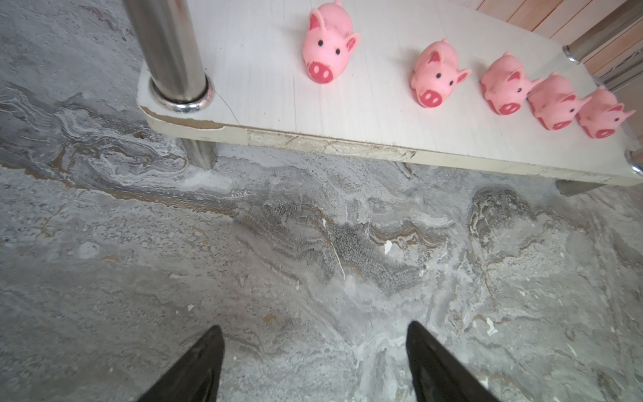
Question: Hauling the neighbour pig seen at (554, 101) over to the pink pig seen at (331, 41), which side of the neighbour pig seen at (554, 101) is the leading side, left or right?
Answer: left

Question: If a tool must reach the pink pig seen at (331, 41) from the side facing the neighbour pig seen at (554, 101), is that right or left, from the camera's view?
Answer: right

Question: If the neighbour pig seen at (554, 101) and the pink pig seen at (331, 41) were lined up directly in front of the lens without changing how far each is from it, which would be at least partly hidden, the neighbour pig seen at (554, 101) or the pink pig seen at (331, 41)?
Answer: the neighbour pig

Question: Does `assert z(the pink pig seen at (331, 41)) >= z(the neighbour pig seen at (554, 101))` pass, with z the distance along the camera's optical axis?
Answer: no

